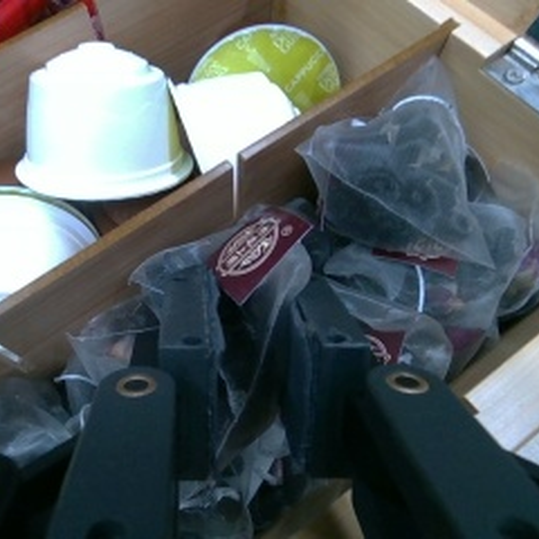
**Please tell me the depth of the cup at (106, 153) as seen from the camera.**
Roughly 12.9 cm from the viewpoint.

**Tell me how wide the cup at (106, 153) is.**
About 4.0 cm.

